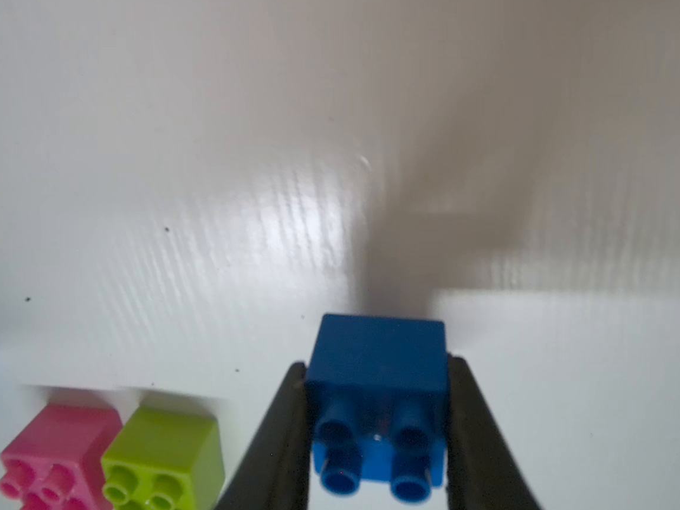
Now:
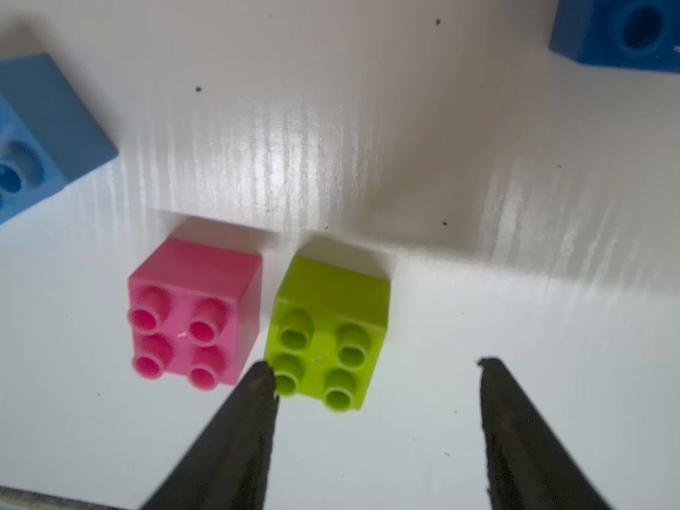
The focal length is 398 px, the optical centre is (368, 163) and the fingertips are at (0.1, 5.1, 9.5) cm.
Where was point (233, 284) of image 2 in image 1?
[78, 446]
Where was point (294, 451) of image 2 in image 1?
out of view
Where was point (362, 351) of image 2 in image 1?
[167, 499]
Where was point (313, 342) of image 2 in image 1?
[137, 492]
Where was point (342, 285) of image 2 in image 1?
[162, 436]
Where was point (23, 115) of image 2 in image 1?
out of view
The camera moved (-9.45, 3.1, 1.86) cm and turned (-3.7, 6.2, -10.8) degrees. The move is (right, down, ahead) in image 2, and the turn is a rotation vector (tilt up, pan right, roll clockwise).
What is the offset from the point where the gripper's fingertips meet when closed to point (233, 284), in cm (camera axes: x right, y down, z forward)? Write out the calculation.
Same point in image 1: (78, 446)
Lens distortion: small
Without the rotation = (78, 446) rotated by (3.7, -6.2, 10.8) degrees = (-30, 368)
Shift in x = -30 - 233 = -263 px
Pixels from centre = -30 - 368 = -398 px
Depth = (focal length × move right - pixels from centre × move ahead) / shift = (398 × (-9.45) - (-398) × 1.86) / (-263) = (-3761.1 - (-740.28)) / (-263) = -3020.82 / (-263) = 11.5 cm
Right of the camera ≈ -3.9 cm
Down from the camera ≈ 3.3 cm
Offset = (right, down, depth) - fingertips = (-3.9, 3.3, 11.5) - (0.1, 5.1, 9.5) = (-4.0, -1.8, 2.0) cm
Between the fingers? no
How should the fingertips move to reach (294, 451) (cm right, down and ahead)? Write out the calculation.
Same point in image 1: out of view, so can't triangulate
Estimated depth ≈ 15.7 cm
Right of the camera ≈ -2.9 cm
Down from the camera ≈ 10.6 cm
Offset = (right, down, depth) - fingertips = (-2.9, 10.6, 15.7) - (0.1, 5.1, 9.5) = (-3.0, 5.5, 6.2) cm
Between the fingers? no
